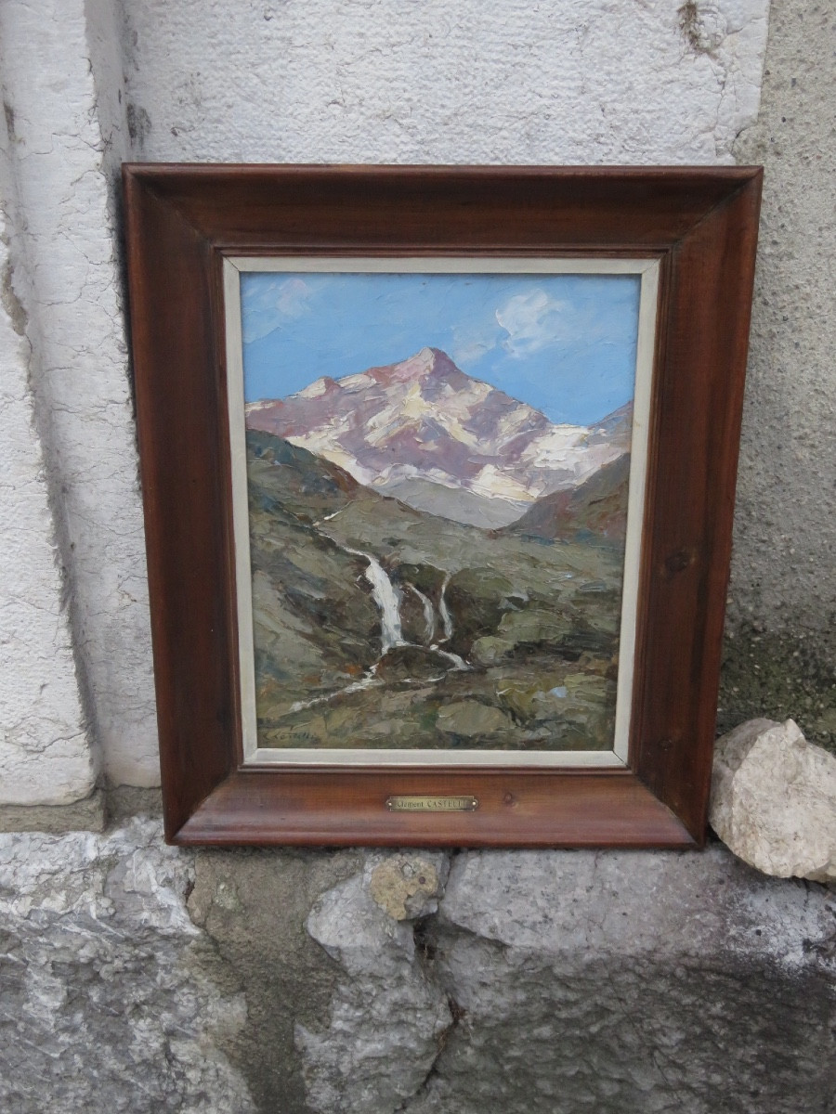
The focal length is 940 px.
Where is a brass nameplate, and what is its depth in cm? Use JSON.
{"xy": [431, 803], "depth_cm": 78.6}
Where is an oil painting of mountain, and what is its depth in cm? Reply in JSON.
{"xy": [438, 506], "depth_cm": 74.6}
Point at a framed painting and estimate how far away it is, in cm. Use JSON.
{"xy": [437, 494], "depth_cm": 74.3}
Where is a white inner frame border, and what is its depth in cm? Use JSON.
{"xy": [633, 505], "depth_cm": 74.6}
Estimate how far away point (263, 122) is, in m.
0.717
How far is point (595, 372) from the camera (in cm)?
72.7
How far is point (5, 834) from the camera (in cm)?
80.6
